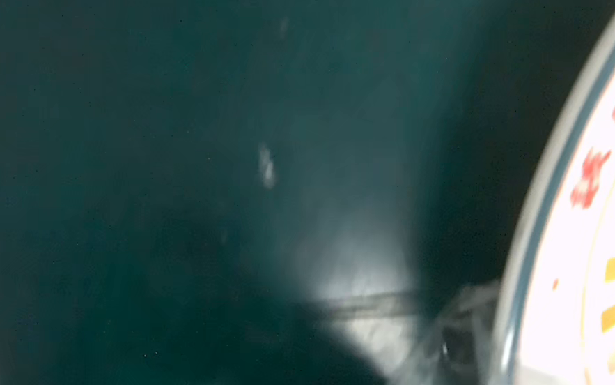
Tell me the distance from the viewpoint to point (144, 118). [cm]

About 7.0 cm from the camera.

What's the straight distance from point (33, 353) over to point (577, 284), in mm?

I get 95 mm.

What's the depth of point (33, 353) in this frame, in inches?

Roughly 3.0 in from the viewpoint.

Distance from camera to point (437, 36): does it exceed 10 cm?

no

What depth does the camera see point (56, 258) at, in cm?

Looks like 7.3 cm.

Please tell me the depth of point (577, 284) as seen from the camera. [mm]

88 mm or so.

